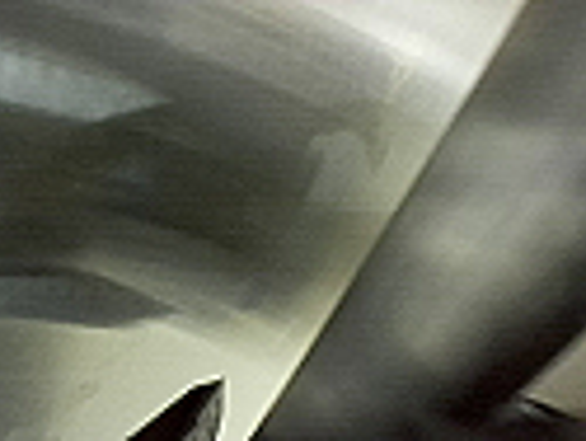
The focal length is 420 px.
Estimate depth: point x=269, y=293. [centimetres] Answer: 17.0cm
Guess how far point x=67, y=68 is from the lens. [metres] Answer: 0.101m
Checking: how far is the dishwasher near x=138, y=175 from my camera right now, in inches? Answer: 4.9in
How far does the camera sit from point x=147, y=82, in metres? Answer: 0.110m
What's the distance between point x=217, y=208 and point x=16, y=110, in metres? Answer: 0.061m
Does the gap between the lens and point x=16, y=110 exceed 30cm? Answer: No
